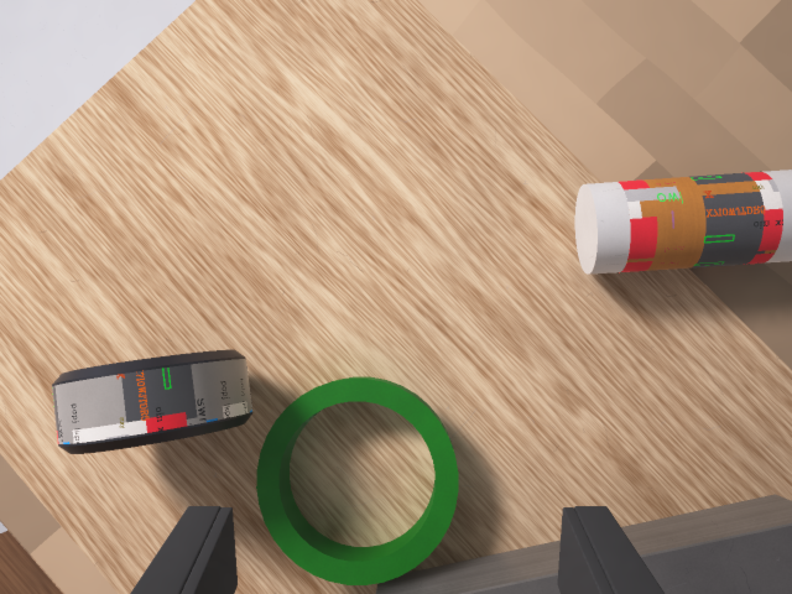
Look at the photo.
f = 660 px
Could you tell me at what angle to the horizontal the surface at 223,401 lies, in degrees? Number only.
62
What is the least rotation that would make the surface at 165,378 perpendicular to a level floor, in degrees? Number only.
62
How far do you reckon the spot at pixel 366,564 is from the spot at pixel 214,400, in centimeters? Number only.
11
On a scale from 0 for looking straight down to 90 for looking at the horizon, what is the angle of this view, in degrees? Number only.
6
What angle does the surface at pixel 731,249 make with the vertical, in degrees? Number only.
41
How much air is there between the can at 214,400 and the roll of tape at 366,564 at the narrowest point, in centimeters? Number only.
1
